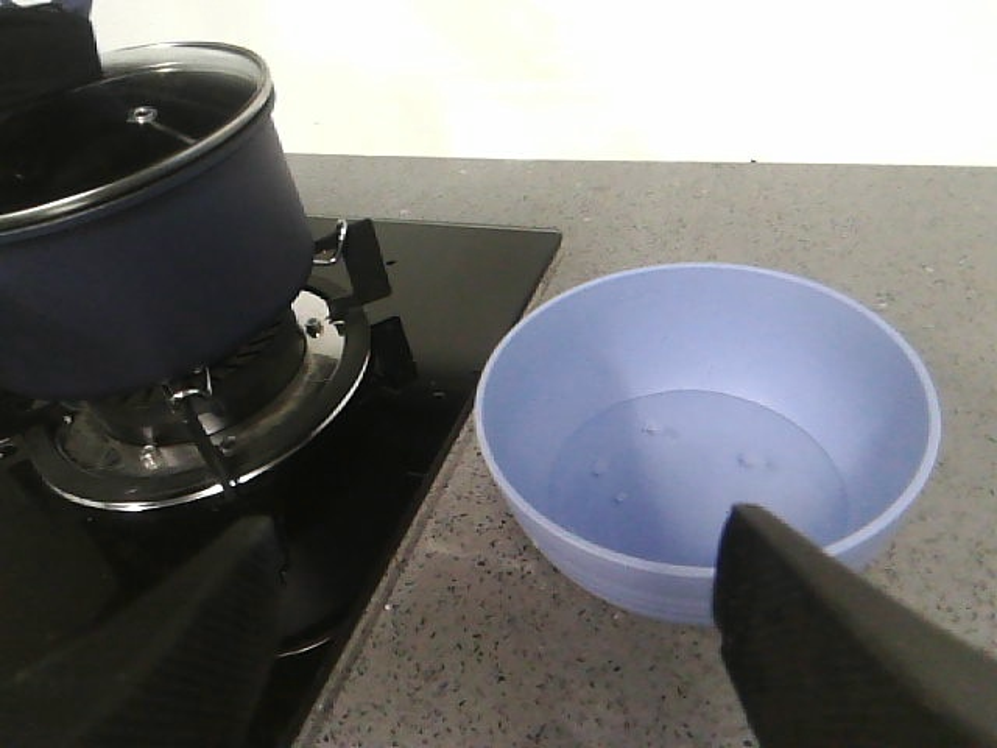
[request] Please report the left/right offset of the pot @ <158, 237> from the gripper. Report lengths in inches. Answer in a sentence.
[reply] The left/right displacement of the pot @ <158, 237> relative to the tool tip is 4.9 inches to the left.
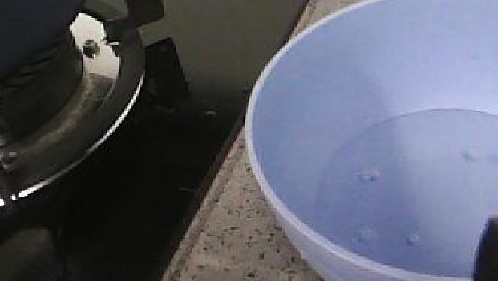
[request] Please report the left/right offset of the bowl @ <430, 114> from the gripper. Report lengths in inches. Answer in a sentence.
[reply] The left/right displacement of the bowl @ <430, 114> relative to the tool tip is 3.0 inches to the right.
